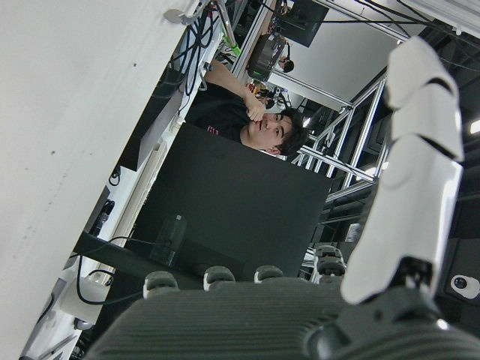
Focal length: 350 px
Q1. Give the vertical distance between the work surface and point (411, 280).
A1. Its height is 0.192 m.

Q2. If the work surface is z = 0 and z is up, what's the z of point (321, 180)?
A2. Its height is 0.313 m.

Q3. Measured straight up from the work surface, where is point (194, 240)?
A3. It's 0.136 m up.

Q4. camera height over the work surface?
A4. It's 0.150 m up.

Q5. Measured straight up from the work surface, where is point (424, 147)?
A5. Its height is 0.189 m.

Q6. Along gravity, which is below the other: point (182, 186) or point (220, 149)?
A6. It's point (182, 186).

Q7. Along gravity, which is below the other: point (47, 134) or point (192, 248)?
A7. It's point (47, 134).

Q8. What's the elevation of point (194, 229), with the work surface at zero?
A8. It's 0.128 m up.

